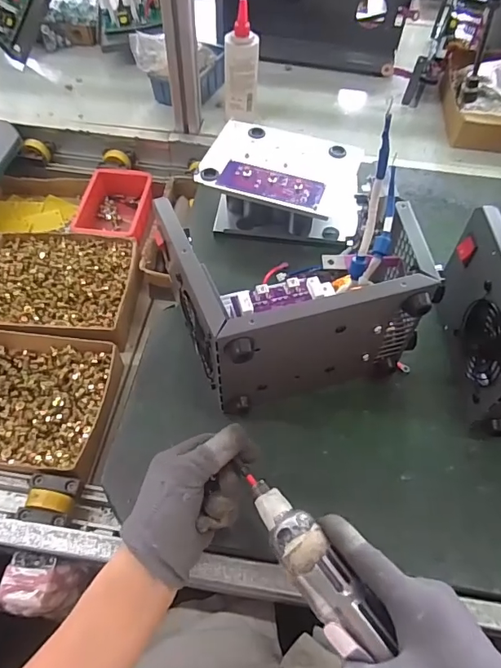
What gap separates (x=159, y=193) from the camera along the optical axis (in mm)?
755

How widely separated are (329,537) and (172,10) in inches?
26.40

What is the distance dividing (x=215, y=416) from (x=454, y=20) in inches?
31.82

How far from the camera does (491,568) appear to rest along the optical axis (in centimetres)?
42.0

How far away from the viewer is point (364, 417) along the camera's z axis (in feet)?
1.630

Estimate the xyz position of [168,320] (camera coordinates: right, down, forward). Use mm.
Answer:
(-98, -16, 550)

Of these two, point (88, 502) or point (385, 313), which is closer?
point (385, 313)

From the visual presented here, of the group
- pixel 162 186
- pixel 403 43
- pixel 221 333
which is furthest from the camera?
pixel 403 43

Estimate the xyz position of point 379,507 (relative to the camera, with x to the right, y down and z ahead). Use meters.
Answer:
(0.125, 0.169, 0.447)

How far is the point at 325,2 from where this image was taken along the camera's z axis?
846 millimetres

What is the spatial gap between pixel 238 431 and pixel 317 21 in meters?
0.834

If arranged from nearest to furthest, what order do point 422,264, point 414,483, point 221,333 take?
point 221,333 < point 422,264 < point 414,483

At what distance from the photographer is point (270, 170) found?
23.91 inches

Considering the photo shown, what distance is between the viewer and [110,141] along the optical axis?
78.9 cm

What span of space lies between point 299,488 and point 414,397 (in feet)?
0.553

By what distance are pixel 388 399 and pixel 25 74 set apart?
92.7cm

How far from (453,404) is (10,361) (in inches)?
21.16

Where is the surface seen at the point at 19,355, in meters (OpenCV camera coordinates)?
(-0.296, 0.028, 0.586)

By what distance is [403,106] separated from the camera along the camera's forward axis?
0.814 m

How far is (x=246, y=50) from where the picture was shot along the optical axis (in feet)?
2.269

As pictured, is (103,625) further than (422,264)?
No

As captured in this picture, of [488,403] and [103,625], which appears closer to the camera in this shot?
[103,625]

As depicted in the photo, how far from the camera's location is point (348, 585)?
31.5cm
